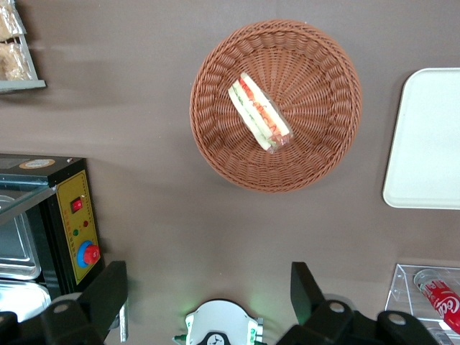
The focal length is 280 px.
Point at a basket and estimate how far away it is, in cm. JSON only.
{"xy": [291, 59], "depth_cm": 48.3}
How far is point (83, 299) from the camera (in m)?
0.113
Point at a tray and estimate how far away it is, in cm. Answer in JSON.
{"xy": [422, 180], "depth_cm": 54.7}
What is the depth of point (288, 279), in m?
0.664
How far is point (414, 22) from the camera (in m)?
0.458
